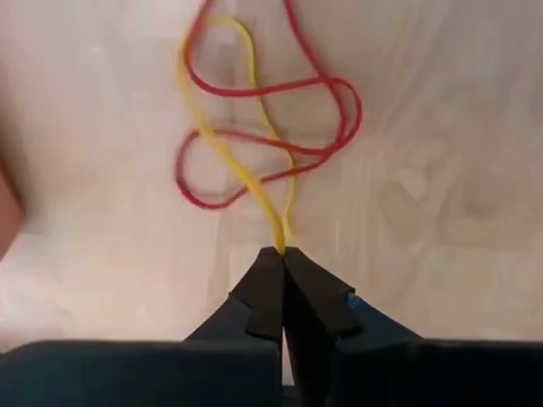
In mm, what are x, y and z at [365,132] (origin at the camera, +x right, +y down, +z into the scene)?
(37, -28, 146)

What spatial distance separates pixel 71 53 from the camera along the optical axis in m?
0.131

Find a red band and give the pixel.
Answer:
(324, 152)

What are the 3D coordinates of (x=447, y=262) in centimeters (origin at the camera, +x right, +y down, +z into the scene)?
(8.5, 2.9, 18.2)

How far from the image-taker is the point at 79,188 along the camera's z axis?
0.536 feet

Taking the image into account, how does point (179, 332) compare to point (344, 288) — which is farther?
point (179, 332)

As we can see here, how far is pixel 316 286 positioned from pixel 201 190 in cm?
9.5

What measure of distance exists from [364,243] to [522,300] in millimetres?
91

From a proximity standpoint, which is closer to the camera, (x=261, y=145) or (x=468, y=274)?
(x=261, y=145)

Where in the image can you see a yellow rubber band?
(220,144)

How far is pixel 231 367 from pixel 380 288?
17.1cm

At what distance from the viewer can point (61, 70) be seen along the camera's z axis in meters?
0.135

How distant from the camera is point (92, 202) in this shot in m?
0.168

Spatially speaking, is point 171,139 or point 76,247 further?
point 76,247

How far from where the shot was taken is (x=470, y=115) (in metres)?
0.142

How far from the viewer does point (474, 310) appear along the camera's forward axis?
199 mm

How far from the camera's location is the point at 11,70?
0.135 metres

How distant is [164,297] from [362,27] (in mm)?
163

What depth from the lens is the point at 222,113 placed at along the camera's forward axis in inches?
5.63
